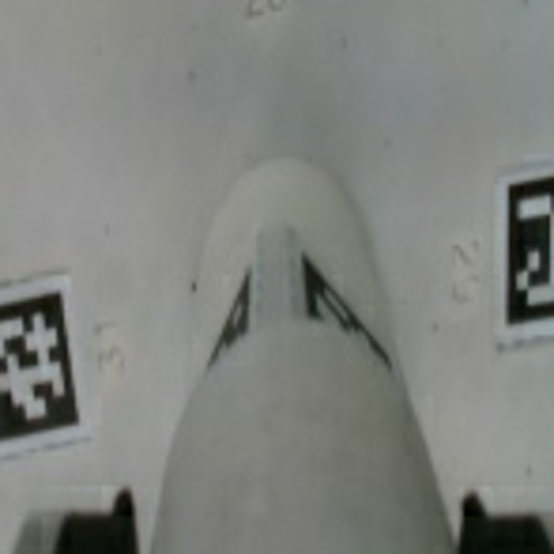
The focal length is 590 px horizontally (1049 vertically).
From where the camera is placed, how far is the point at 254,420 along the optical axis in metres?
0.070

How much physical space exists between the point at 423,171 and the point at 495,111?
17 mm

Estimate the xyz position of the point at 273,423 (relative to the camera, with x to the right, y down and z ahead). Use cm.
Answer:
(0.0, 1.0, 6.9)

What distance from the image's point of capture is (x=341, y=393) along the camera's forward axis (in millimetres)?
72

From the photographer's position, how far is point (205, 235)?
0.139 m

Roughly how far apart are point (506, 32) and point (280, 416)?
0.292 feet

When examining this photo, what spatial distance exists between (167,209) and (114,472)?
1.64 inches

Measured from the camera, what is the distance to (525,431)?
151 millimetres

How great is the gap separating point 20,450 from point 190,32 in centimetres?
7.3

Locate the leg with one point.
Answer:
[303, 427]

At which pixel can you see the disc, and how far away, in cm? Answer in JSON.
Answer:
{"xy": [58, 88], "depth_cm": 13.1}

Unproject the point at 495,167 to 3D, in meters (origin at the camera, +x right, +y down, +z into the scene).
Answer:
(0.050, -0.014, 0.138)

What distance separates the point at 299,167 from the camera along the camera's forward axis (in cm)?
13.5

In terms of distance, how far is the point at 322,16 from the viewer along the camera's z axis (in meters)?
0.130

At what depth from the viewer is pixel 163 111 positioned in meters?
0.133

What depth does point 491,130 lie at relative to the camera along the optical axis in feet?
0.447
